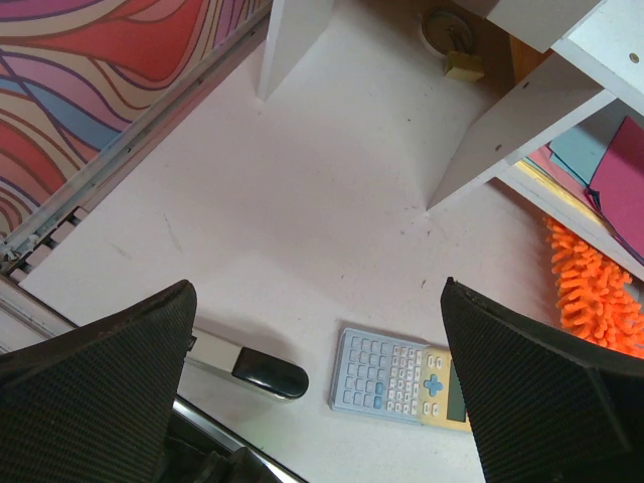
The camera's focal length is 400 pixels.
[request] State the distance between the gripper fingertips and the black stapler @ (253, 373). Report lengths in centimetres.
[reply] The fingertips are 21.1 cm from the black stapler @ (253, 373).
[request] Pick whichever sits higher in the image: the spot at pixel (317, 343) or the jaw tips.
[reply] The jaw tips are higher in the image.
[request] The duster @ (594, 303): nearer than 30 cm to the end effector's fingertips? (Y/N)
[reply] N
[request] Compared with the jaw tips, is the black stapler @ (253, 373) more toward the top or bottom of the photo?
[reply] The black stapler @ (253, 373) is closer to the bottom edge than the jaw tips.
